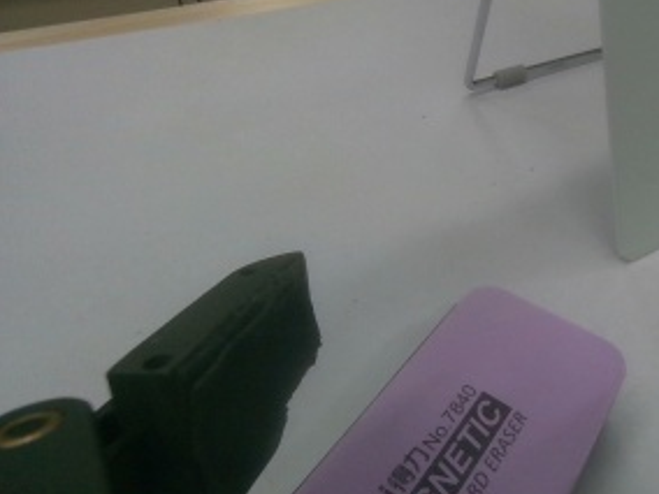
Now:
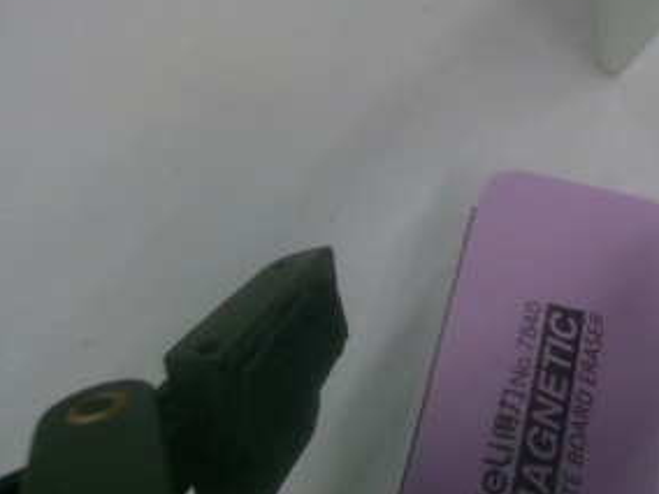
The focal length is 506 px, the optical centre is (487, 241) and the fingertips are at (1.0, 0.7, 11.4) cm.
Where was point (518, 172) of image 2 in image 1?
[501, 291]
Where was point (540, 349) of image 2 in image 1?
[460, 425]
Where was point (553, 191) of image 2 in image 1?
[523, 310]
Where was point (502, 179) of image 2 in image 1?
[484, 291]
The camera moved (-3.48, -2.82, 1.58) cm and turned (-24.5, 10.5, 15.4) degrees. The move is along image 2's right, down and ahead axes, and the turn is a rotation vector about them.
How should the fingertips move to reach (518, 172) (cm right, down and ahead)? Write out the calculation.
Same point in image 1: (501, 291)
Lens distortion: small
Corrected for the turn = (501, 291) rotated by (24.5, -10.5, -15.4) degrees = (389, 77)
Disparity in x = 389 - 518 = -129 px
Pixels from centre = 389 - 487 = -98 px
Depth = (focal length * move right - pixels from centre * move ahead) / disparity = (506 * (-3.48) - (-98) * 1.58) / (-129) = (-1760.88 - (-154.84)) / (-129) = -1606.04 / (-129) = 12.4 cm
Right of the camera = (x - centre x) * depth / focal length = (518 - 487) * 12.4 / 506 = 0.8 cm
Down from the camera = (y - centre y) * depth / focal length = (172 - 241) * 12.4 / 506 = -1.7 cm
Offset = (right, down, depth) - fingertips = (0.8, -1.7, 12.4) - (1.0, 0.7, 11.4) = (-0.2, -2.4, 1.0) cm
Between the fingers? no
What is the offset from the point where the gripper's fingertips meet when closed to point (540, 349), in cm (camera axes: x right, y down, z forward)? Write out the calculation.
Same point in image 1: (460, 425)
Lens distortion: small
Corrected for the turn = (460, 425) rotated by (24.5, -10.5, -15.4) degrees = (389, 217)
Disparity in x = 389 - 540 = -151 px
Pixels from centre = 389 - 487 = -98 px
Depth = (focal length * move right - pixels from centre * move ahead) / disparity = (506 * (-3.48) - (-98) * 1.58) / (-151) = (-1760.88 - (-154.84)) / (-151) = -1606.04 / (-151) = 10.6 cm
Right of the camera = (x - centre x) * depth / focal length = (540 - 487) * 10.6 / 506 = 1.1 cm
Down from the camera = (y - centre y) * depth / focal length = (349 - 241) * 10.6 / 506 = 2.3 cm
Offset = (right, down, depth) - fingertips = (1.1, 2.3, 10.6) - (1.0, 0.7, 11.4) = (0.1, 1.6, -0.8) cm
Between the fingers? maybe
